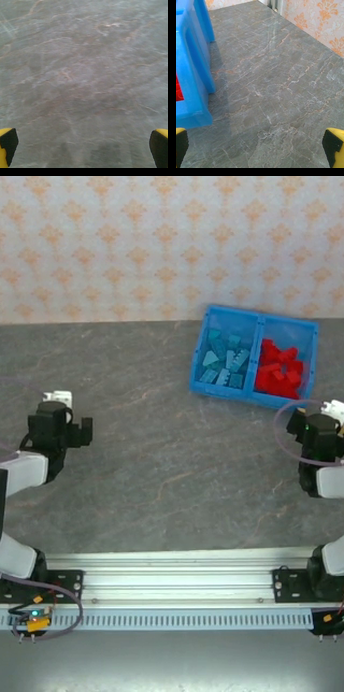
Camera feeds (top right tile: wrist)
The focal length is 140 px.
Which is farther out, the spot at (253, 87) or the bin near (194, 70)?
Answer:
The spot at (253, 87).
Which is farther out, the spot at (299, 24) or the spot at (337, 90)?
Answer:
The spot at (299, 24).
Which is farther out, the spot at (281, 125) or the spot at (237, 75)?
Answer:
The spot at (237, 75).
